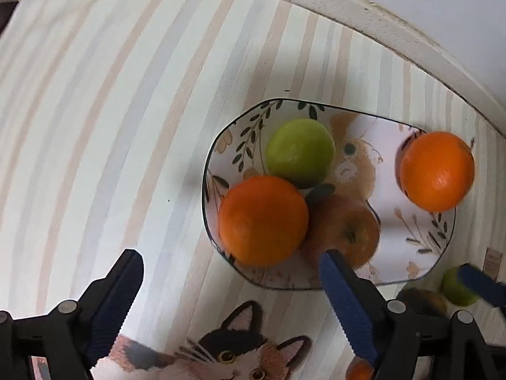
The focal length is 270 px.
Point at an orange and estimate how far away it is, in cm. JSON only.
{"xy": [262, 214], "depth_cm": 16.3}
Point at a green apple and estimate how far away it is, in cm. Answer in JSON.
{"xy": [301, 148], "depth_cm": 17.4}
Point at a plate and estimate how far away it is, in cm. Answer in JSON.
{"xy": [414, 236], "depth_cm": 23.1}
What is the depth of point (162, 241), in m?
0.22
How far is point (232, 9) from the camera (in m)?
0.26
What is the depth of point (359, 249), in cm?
16.5
